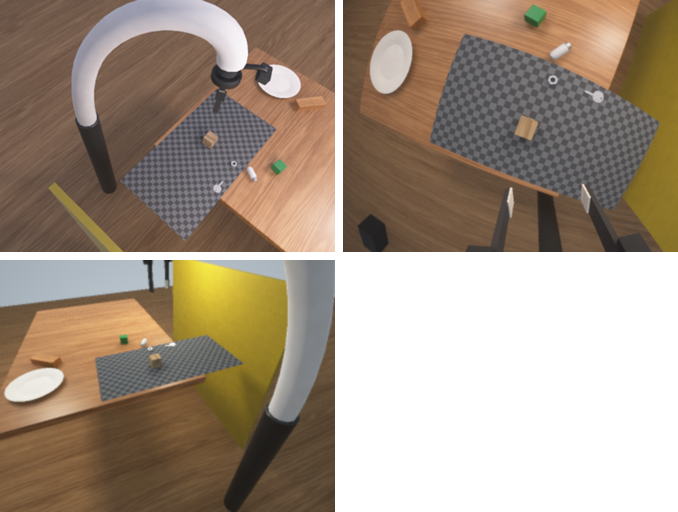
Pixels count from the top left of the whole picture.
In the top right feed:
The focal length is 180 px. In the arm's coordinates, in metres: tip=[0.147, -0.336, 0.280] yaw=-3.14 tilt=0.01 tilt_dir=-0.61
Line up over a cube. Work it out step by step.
Cube: pixel (534, 15)
Going straight down, the gripper lands at: (539, 132)
Error right in the picture ~ 0.000 m
Error up in the picture ~ 0.273 m
Picture right, in the arm's axes = (cos(yaw), sin(yaw)) = (cos(-3.14), sin(-3.14)) = (-1.000, -0.002)
Picture up, in the arm's axes = (-sin(yaw), cos(yaw)) = (0.002, -1.000)
Move = error right * picture right + error up * picture up = 0.000 * (-1.000, -0.002) + 0.273 * (0.002, -1.000) = (0.001, -0.273) m
Target = tip + move = (0.147, -0.336) + (0.001, -0.273) = (0.148, -0.609) m
Length of the move = sqrt(0.001**2 + (-0.273)**2) = 0.273 m
Lined up before the move (within 0.02 m)? 0.273 >= 0.02, so no
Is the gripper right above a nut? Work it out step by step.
Nut: pixel (555, 78)
Going straight down, the gripper lands at: (539, 132)
Error right in the picture ~ 0.040 m
Error up in the picture ~ 0.128 m
Picture right, in the arm's axes = (cos(yaw), sin(yaw)) = (cos(-3.14), sin(-3.14)) = (-1.000, -0.002)
Picture up, in the arm's axes = (-sin(yaw), cos(yaw)) = (0.002, -1.000)
Move = error right * picture right + error up * picture up = 0.040 * (-1.000, -0.002) + 0.128 * (0.002, -1.000) = (-0.040, -0.128) m
Target = tip + move = (0.147, -0.336) + (-0.040, -0.128) = (0.107, -0.464) m
Length of the move = sqrt((-0.040)**2 + (-0.128)**2) = 0.134 m
Lined up (within 0.02 m)? 0.134 >= 0.02, so no
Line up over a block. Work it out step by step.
Block: pixel (526, 128)
Going straight down, the gripper lands at: (539, 132)
Error right in the picture ~ -0.028 m
Error up in the picture ~ 0.019 m
Picture right, in the arm's axes = (cos(yaw), sin(yaw)) = (cos(-3.14), sin(-3.14)) = (-1.000, -0.002)
Picture up, in the arm's axes = (-sin(yaw), cos(yaw)) = (0.002, -1.000)
Move = error right * picture right + error up * picture up = -0.028 * (-1.000, -0.002) + 0.019 * (0.002, -1.000) = (0.028, -0.019) m
Target = tip + move = (0.147, -0.336) + (0.028, -0.019) = (0.175, -0.355) m
Length of the move = sqrt(0.028**2 + (-0.019)**2) = 0.034 m
Lined up before the move (within 0.02 m)? 0.034 >= 0.02, so no
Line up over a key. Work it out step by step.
Key: pixel (596, 96)
Going straight down, the gripper lands at: (539, 132)
Error right in the picture ~ 0.141 m
Error up in the picture ~ 0.087 m
Picture right, in the arm's axes = (cos(yaw), sin(yaw)) = (cos(-3.14), sin(-3.14)) = (-1.000, -0.002)
Picture up, in the arm's axes = (-sin(yaw), cos(yaw)) = (0.002, -1.000)
Move = error right * picture right + error up * picture up = 0.141 * (-1.000, -0.002) + 0.087 * (0.002, -1.000) = (-0.141, -0.087) m
Target = tip + move = (0.147, -0.336) + (-0.141, -0.087) = (0.006, -0.423) m
Length of the move = sqrt((-0.141)**2 + (-0.087)**2) = 0.166 m
Lined up before the move (within 0.02 m)? 0.166 >= 0.02, so no
